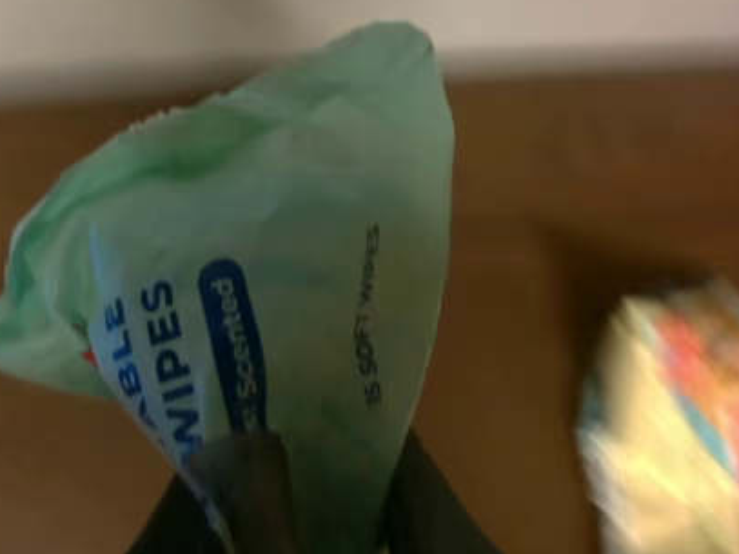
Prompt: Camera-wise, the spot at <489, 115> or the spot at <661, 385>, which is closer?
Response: spot at <661, 385>

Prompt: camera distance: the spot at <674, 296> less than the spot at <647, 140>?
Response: Yep.

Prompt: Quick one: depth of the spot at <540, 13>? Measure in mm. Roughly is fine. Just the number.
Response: 355

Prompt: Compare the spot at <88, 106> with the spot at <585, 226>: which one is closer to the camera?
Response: spot at <88, 106>

